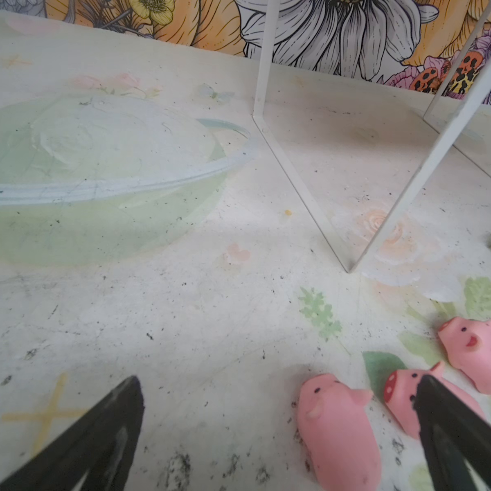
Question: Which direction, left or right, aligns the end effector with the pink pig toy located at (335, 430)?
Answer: Right.

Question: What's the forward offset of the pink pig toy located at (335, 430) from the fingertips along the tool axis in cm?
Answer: 0.9 centimetres.

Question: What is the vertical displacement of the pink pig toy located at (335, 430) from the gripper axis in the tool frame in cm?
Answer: Down 3.4 centimetres.

